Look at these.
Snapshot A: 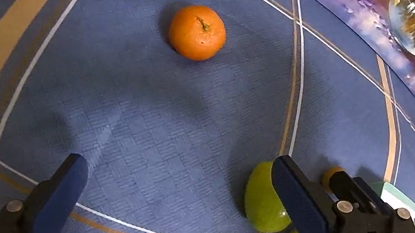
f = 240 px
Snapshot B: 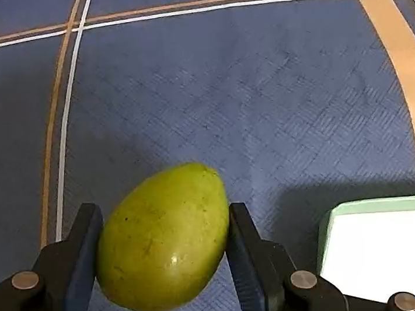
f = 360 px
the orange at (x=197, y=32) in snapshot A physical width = 4cm
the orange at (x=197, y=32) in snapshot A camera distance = 15cm
